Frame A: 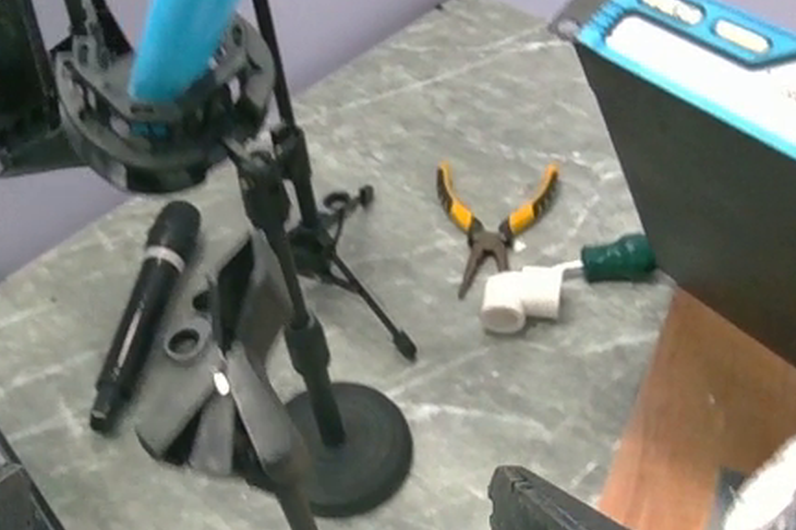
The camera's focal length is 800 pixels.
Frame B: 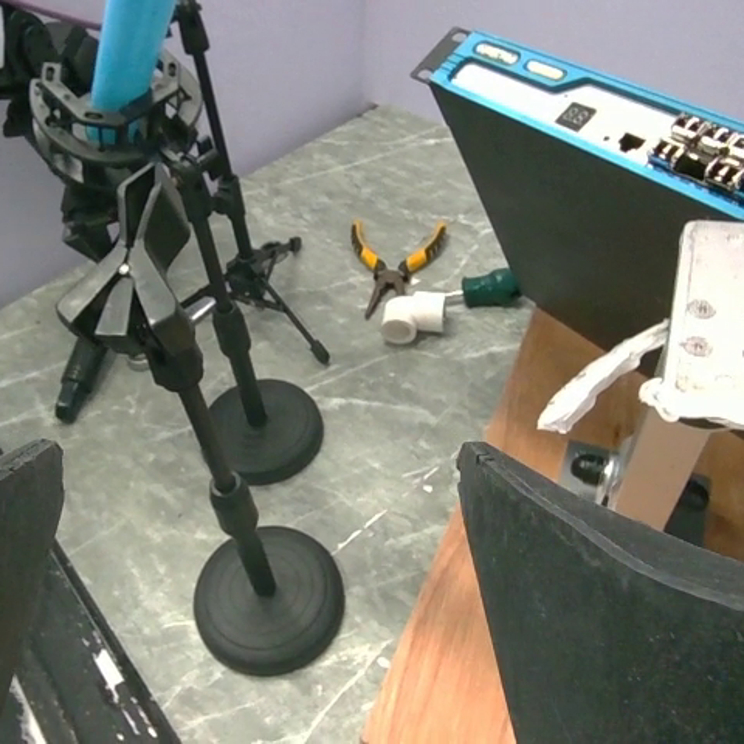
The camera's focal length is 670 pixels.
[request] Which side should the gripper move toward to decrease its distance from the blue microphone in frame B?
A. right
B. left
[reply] B
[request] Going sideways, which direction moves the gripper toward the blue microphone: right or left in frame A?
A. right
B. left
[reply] B
